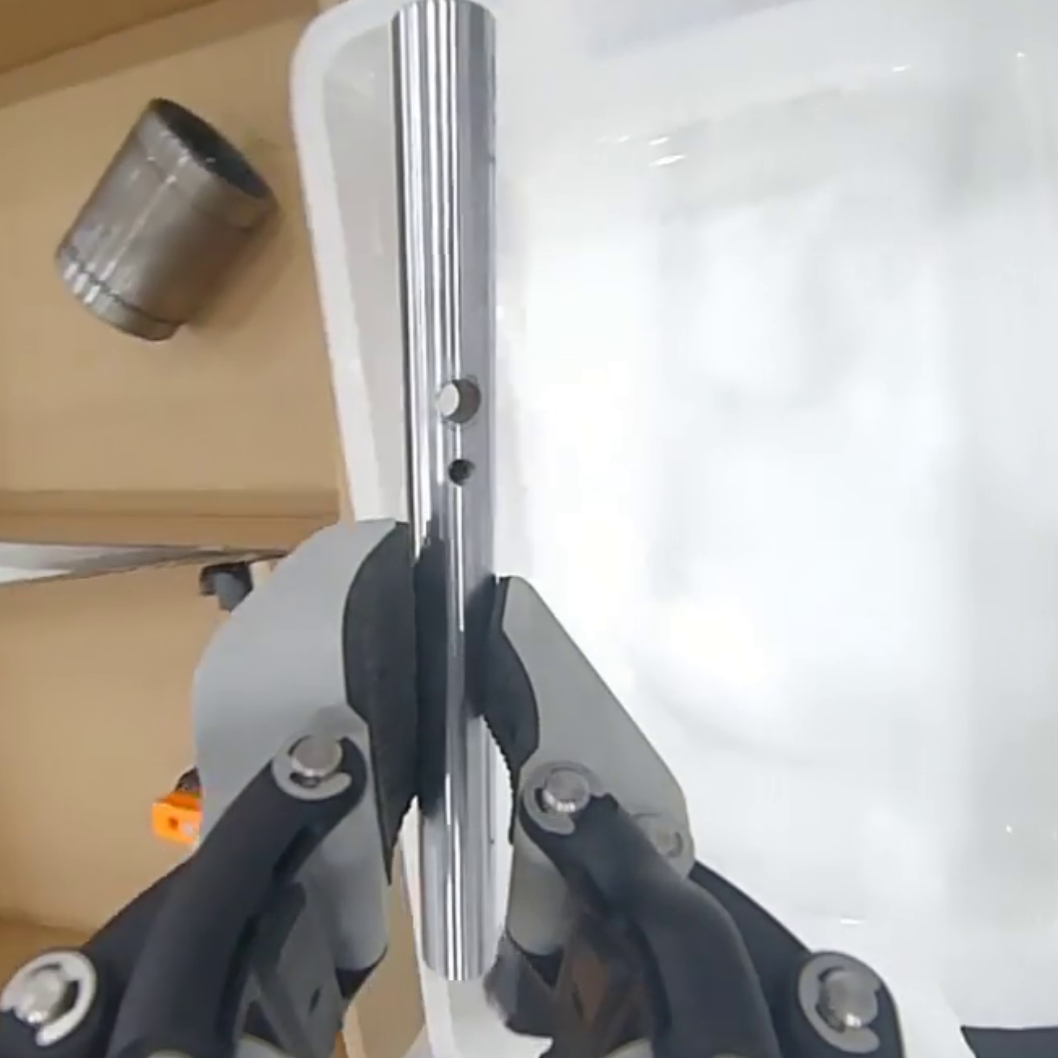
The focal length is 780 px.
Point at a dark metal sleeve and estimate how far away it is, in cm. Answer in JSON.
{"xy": [164, 219], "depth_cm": 26.8}
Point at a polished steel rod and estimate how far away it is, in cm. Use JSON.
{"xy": [447, 355], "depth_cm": 11.9}
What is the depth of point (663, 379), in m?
0.258
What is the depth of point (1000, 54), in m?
0.202
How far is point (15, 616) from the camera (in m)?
0.406
